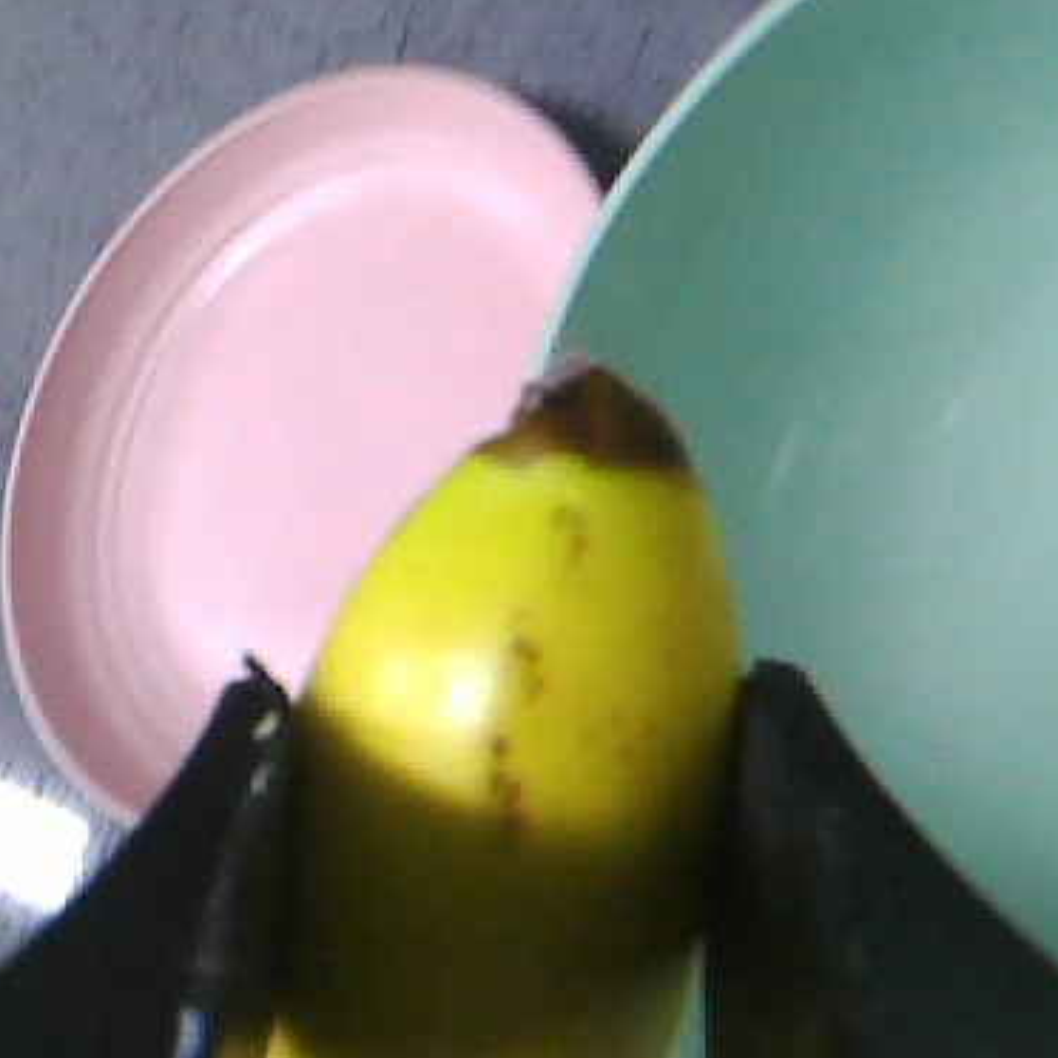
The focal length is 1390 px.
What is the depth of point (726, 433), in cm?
25.6
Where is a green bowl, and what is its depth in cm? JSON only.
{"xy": [979, 263], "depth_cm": 25.9}
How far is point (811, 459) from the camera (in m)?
0.263
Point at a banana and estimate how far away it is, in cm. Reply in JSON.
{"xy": [513, 718], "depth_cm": 9.8}
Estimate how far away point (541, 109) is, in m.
0.374
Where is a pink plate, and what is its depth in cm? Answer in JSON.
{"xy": [317, 314], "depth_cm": 38.7}
